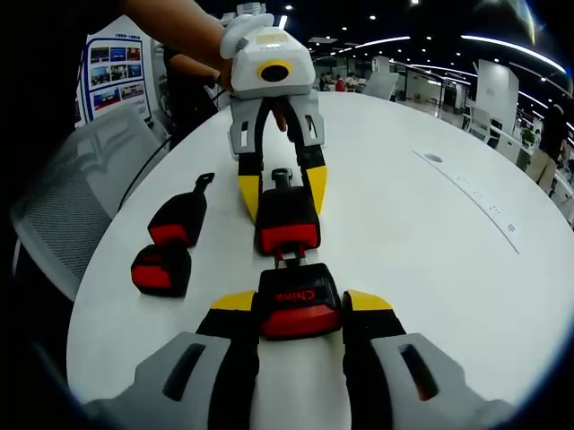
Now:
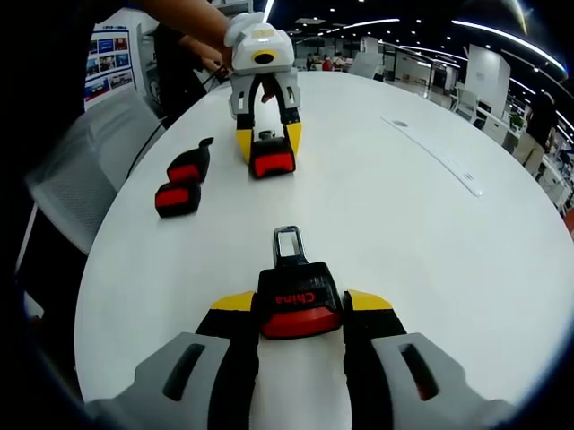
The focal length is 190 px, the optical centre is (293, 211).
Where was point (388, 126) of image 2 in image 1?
[423, 163]
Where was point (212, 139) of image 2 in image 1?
[212, 175]
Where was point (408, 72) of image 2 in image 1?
[419, 91]
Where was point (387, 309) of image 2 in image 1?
on the gripper
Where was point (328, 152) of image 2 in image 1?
[364, 208]
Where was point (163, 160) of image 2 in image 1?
[155, 198]
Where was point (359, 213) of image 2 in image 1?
[409, 314]
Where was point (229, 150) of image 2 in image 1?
[231, 191]
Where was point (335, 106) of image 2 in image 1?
[360, 134]
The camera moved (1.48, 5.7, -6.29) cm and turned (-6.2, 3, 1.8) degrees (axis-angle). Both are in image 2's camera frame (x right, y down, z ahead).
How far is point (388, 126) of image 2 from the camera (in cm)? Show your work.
In image 1: (423, 163)
Lens distortion: too large to triangulate
Depth by eye: about 34.8 cm
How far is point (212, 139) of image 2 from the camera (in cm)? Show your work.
In image 1: (212, 175)
Lens distortion: too large to triangulate
Depth by eye: about 32.6 cm
